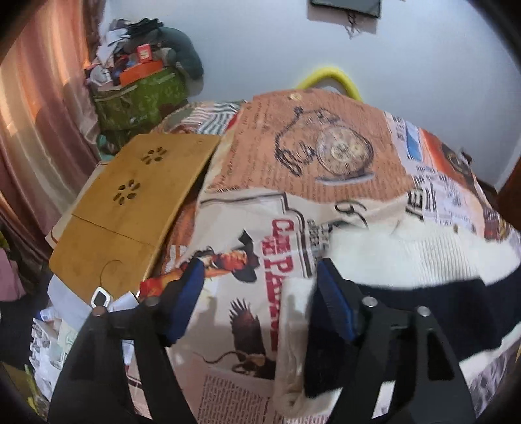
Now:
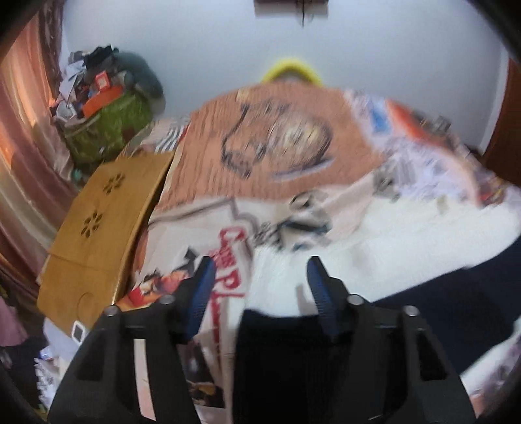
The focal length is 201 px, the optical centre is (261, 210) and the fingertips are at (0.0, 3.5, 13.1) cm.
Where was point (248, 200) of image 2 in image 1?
[297, 197]
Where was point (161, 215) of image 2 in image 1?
[215, 196]
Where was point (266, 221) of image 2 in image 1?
[312, 219]
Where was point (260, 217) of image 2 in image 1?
[307, 215]
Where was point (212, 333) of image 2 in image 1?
[269, 309]
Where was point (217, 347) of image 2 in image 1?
[272, 323]
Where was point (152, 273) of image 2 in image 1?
[205, 250]
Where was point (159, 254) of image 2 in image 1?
[213, 232]
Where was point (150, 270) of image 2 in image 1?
[201, 247]
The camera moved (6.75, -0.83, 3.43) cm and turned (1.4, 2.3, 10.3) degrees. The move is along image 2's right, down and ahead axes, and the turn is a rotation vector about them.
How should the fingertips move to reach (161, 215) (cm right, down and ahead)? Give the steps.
Same point in image 1: (215, 196)
Lens distortion: too large to triangulate
Depth ≈ 29.9 cm
Right of the camera ≈ -16.3 cm
Down from the camera ≈ 0.8 cm
Offset = (right, down, depth) - fingertips = (-16.3, 0.8, 29.9) - (0.0, 3.5, 13.1) = (-16.3, -2.7, 16.8) cm
Between the fingers? no
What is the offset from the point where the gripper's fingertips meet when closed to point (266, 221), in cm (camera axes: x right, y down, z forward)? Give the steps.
Same point in image 1: (312, 219)
Lens distortion: small
Corrected for the turn = (312, 219) rotated by (-1.4, -2.3, -10.3) degrees = (305, 215)
Disparity in x = 305 - 266 = 39 px
Pixels from centre = 305 - 261 = 44 px
Depth = (focal length * move right - pixels from centre * move ahead) / disparity = (201 * 6.75 - 44 * 3.43) / 39 = (1356.75 - 150.92) / 39 = 1205.83 / 39 = 30.9 cm
Right of the camera ≈ 0.9 cm
Down from the camera ≈ 1.6 cm
Offset = (right, down, depth) - fingertips = (0.9, 1.6, 30.9) - (0.0, 3.5, 13.1) = (0.9, -1.9, 17.8) cm
Between the fingers? no
